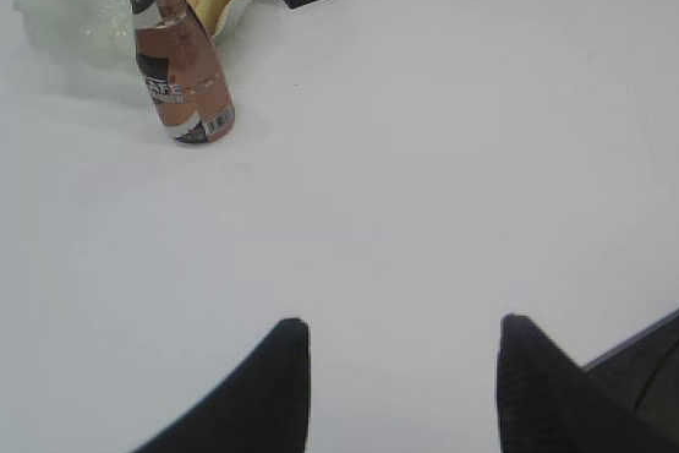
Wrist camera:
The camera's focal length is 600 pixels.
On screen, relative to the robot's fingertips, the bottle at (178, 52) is higher.
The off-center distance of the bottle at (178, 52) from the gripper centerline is 15.6 centimetres to the left.
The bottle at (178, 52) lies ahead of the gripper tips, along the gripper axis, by 33.7 centimetres.
